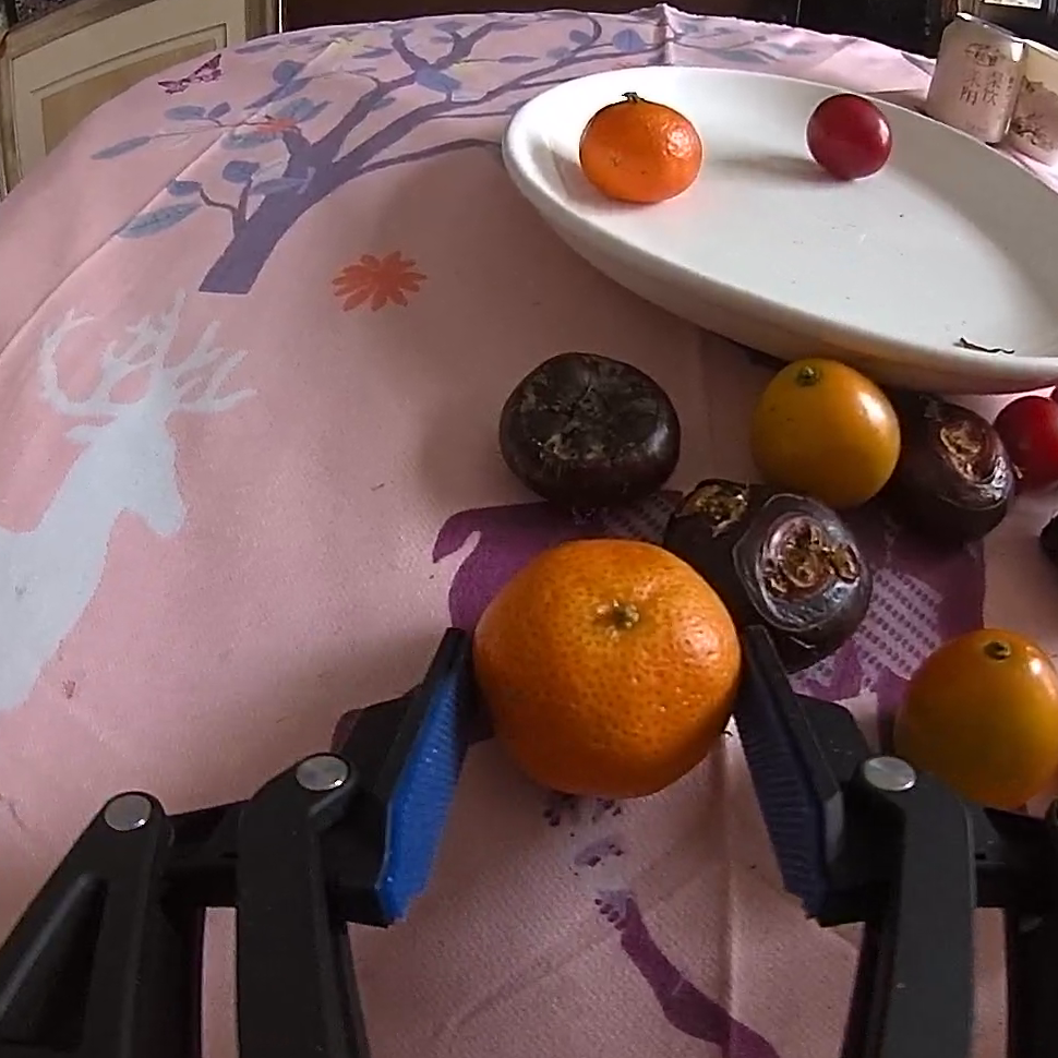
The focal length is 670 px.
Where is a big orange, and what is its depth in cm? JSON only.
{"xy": [609, 651], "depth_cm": 9.8}
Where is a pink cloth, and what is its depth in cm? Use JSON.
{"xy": [203, 499], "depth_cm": 15.4}
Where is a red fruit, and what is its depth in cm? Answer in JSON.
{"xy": [844, 130], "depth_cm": 25.6}
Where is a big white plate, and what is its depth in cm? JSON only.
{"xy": [917, 263], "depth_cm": 23.4}
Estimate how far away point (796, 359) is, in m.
0.168
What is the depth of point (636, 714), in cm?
9.6
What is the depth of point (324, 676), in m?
0.129
